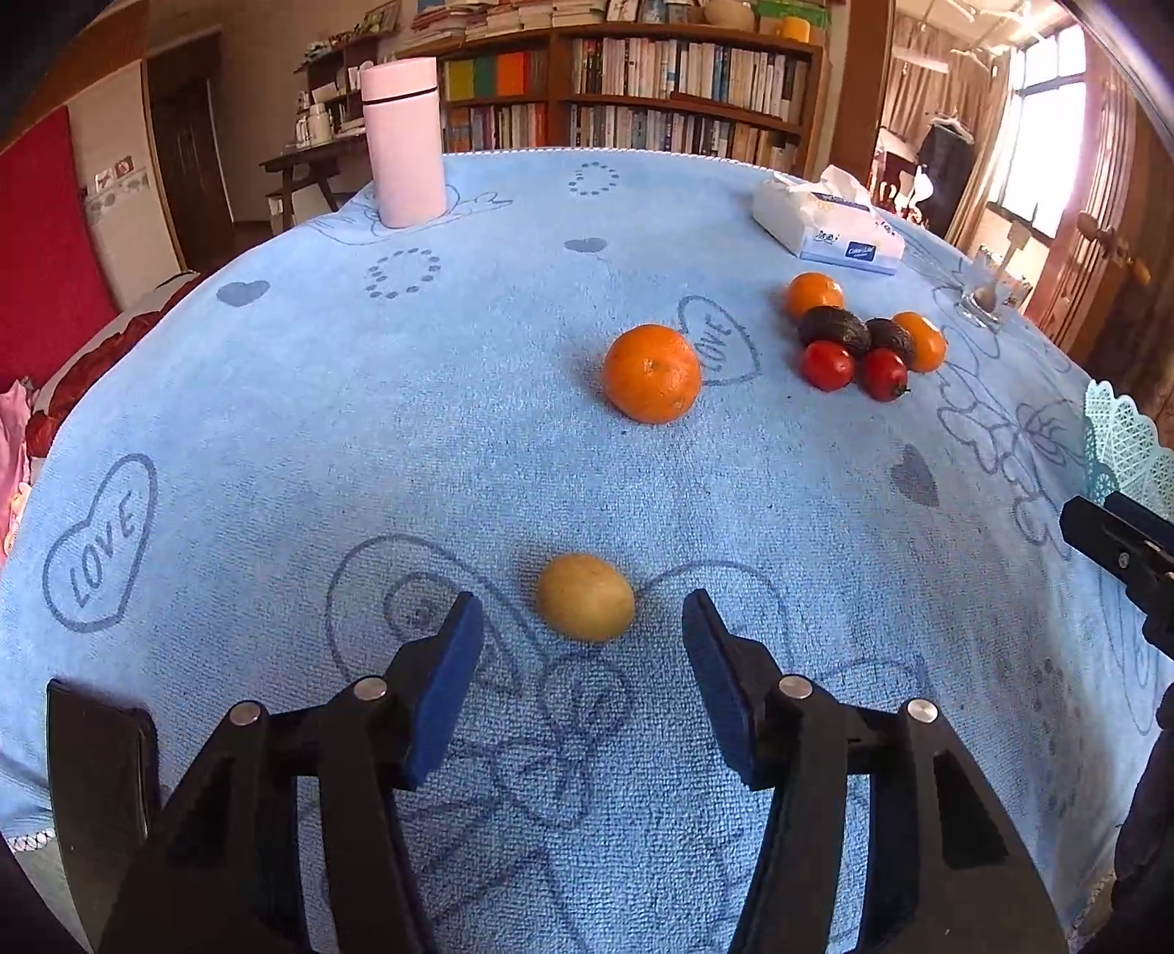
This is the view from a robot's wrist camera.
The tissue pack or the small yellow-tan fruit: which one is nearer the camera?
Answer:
the small yellow-tan fruit
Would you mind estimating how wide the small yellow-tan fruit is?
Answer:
2.8 centimetres
